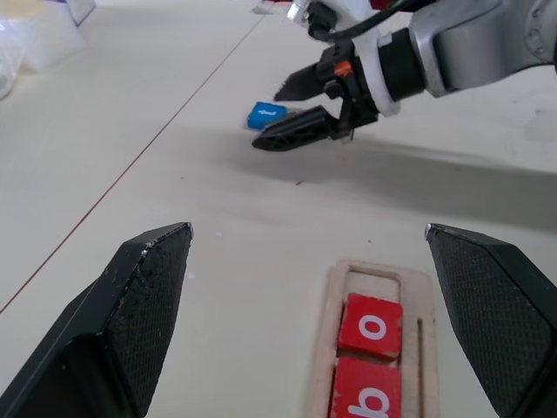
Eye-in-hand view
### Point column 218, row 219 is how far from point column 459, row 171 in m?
0.197m

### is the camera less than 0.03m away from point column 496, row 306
No

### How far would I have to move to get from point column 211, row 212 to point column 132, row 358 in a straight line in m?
0.192m

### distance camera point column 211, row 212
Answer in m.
0.254m

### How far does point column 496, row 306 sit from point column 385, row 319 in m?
0.121m

